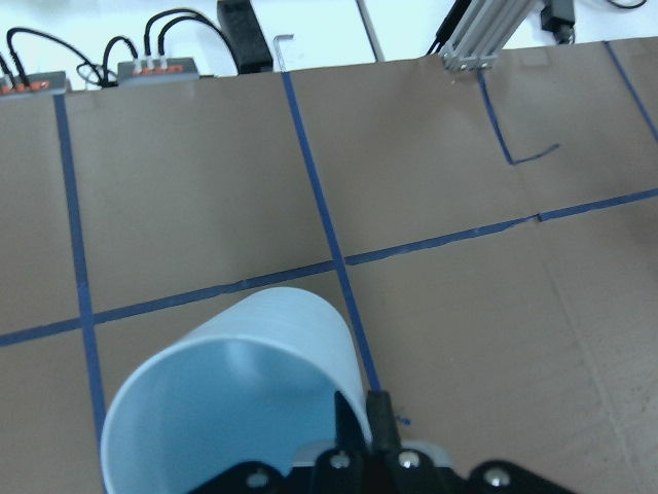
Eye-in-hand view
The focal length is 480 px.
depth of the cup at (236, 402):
20.9 centimetres
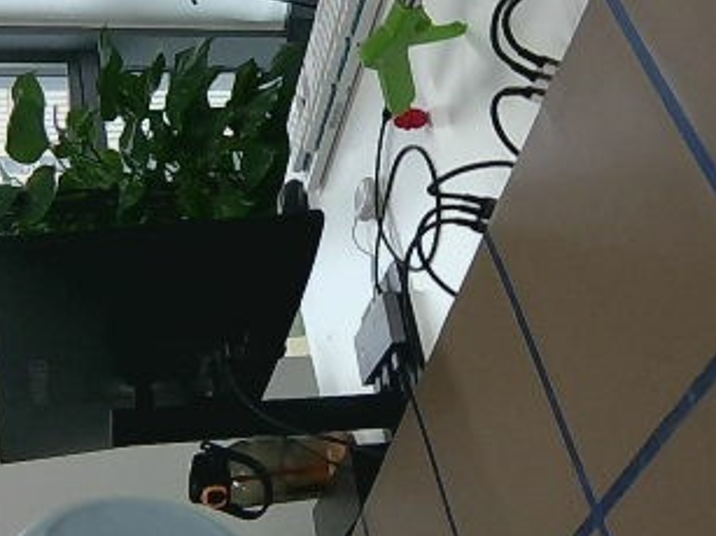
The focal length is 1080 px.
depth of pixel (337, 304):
148.2 centimetres
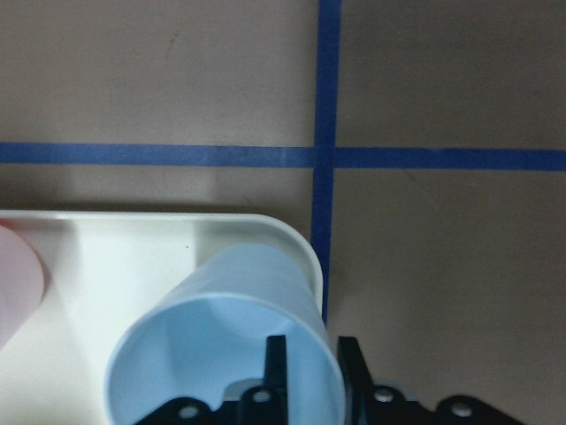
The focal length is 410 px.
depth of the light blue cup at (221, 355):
18.6 centimetres
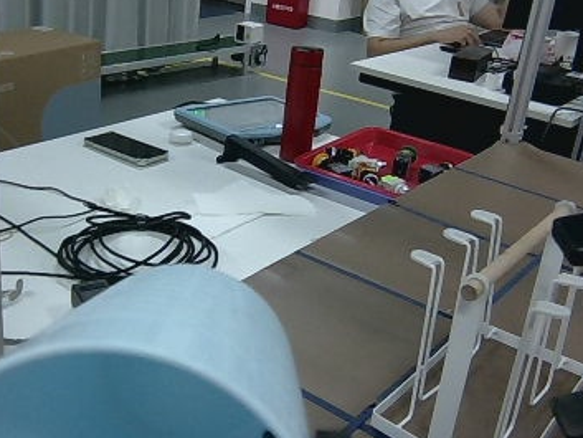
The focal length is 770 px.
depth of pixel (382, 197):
131.5 centimetres
